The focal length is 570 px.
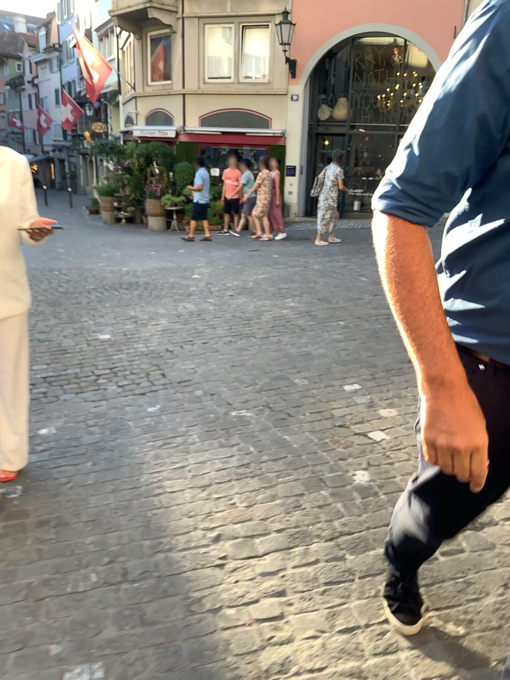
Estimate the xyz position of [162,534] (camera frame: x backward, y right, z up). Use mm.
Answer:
(-2148, -346, -758)

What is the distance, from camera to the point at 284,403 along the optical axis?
3375 millimetres

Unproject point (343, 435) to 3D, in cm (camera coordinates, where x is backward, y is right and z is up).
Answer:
(-294, 46, -53)

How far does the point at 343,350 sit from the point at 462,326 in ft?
10.9

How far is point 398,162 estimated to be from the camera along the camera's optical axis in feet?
3.07

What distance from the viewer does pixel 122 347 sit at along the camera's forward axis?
15.0 feet

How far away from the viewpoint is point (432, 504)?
120 centimetres

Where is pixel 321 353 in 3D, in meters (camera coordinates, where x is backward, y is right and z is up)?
(-4.29, 0.51, -0.16)

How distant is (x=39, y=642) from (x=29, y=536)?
538 millimetres

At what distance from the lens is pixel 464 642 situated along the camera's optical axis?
5.30ft

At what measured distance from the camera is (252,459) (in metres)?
2.72

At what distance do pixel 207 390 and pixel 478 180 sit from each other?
2834 mm

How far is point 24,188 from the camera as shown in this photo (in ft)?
7.66

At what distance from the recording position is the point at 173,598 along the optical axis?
71.8 inches

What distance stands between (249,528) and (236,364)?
1.99 meters

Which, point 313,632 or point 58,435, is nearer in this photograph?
point 313,632

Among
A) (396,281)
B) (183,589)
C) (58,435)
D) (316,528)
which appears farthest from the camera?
(58,435)

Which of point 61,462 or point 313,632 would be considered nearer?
point 313,632

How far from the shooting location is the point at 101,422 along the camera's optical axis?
10.4ft

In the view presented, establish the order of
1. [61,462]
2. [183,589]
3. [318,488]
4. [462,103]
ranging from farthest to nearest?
1. [61,462]
2. [318,488]
3. [183,589]
4. [462,103]

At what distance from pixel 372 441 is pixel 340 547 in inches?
35.4

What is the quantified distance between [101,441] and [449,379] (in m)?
2.38

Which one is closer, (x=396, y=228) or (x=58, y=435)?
(x=396, y=228)
